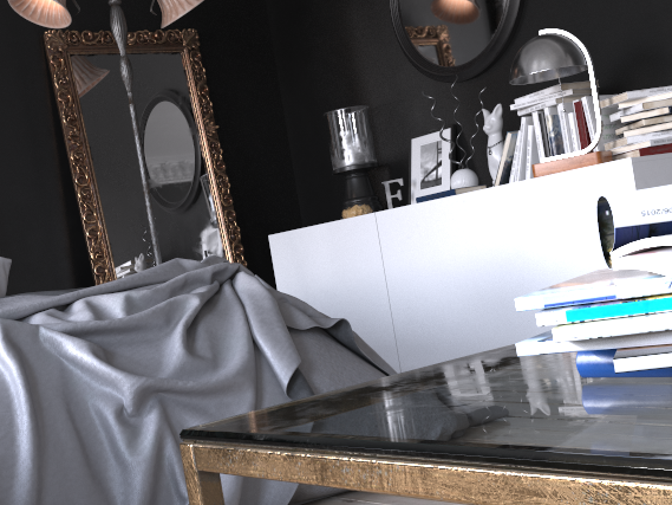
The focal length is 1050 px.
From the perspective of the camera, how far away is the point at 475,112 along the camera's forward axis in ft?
17.9

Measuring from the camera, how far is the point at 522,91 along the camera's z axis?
5218 mm

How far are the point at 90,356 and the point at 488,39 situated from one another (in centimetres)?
321

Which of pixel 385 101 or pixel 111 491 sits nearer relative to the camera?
pixel 111 491

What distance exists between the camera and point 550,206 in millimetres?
4332

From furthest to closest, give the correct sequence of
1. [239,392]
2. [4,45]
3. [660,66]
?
[4,45] > [660,66] > [239,392]

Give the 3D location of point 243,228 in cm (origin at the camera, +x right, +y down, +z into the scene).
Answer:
(-57, -14, 643)

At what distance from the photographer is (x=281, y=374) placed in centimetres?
297

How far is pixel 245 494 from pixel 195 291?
67 cm

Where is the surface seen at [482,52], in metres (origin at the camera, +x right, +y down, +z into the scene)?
(0.72, -0.99, 5.34)

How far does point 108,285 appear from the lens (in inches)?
126

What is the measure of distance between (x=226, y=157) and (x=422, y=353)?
6.73 ft

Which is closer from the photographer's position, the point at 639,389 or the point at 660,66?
the point at 639,389

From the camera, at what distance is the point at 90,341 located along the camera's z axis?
288cm

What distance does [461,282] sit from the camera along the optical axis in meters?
4.77

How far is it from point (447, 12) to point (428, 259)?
1394mm

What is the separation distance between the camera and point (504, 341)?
15.1 feet

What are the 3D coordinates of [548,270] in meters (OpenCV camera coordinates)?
(0.87, 0.08, 4.38)

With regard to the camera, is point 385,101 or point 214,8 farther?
point 214,8

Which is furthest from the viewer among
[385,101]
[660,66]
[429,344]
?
[385,101]

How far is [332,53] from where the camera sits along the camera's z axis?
628cm

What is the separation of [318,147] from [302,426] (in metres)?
5.72

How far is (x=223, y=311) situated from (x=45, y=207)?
285 cm
